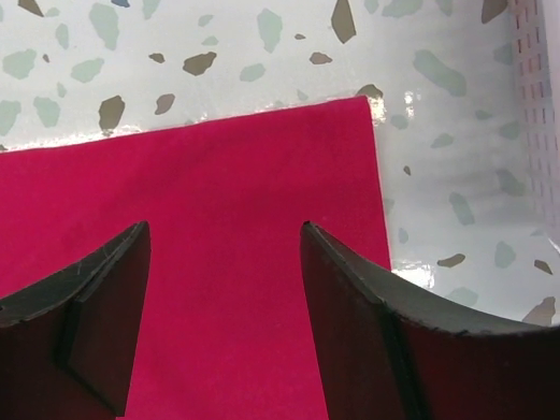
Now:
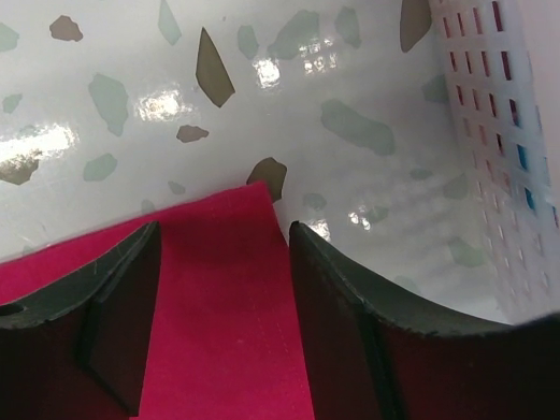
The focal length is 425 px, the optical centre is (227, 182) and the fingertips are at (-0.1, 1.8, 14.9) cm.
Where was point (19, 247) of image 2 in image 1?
[184, 120]
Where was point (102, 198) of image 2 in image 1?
[249, 94]
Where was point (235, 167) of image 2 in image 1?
[346, 87]
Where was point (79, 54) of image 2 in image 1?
out of view
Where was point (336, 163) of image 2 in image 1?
[420, 96]
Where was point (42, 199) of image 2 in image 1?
[208, 88]
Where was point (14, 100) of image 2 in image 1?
[207, 18]
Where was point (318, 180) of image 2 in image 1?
[404, 107]
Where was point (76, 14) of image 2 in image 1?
out of view
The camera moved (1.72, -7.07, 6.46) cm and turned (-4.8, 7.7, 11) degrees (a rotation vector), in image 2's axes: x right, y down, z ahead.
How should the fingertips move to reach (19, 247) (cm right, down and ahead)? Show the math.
Match in image 1: (184, 120)
Lens distortion: small
With the camera's turn undone = (184, 120) rotated by (4.8, -7.7, -11) degrees = (109, 97)
Parallax in y = 97 − 247 = -150 px
Pixels from centre = 97 − 182 = -85 px
Depth = (focal length × move down − pixels from centre × move ahead) ÷ parallax = (425 × (-7.07) − (-85) × 6.46) ÷ (-150) = (-3004.75 − (-549.1)) ÷ (-150) = -2455.65 ÷ (-150) = 16.4 cm
Right of the camera = (x − centre x) × depth ÷ focal length = (19 − 227) × 16.4 ÷ 425 = -8.0 cm
Down from the camera = (y − centre y) × depth ÷ focal length = (247 − 182) × 16.4 ÷ 425 = 2.5 cm
Offset = (right, down, depth) − fingertips = (-8.0, 2.5, 16.4) − (-0.1, 1.8, 14.9) = (-7.9, 0.7, 1.5) cm
Between the fingers? no
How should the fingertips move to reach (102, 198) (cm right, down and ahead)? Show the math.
Match in image 1: (249, 94)
Lens distortion: small
With the camera's turn undone = (249, 94) rotated by (4.8, -7.7, -11) degrees = (171, 59)
Parallax in y = 59 − 198 = -139 px
Pixels from centre = 59 − 182 = -123 px
Depth = (focal length × move down − pixels from centre × move ahead) ÷ parallax = (425 × (-7.07) − (-123) × 6.46) ÷ (-139) = (-3004.75 − (-794.58)) ÷ (-139) = -2210.17 ÷ (-139) = 15.9 cm
Right of the camera = (x − centre x) × depth ÷ focal length = (102 − 227) × 15.9 ÷ 425 = -4.7 cm
Down from the camera = (y − centre y) × depth ÷ focal length = (198 − 182) × 15.9 ÷ 425 = 0.6 cm
Offset = (right, down, depth) − fingertips = (-4.7, 0.6, 15.9) − (-0.1, 1.8, 14.9) = (-4.6, -1.2, 1.0) cm
Between the fingers? maybe
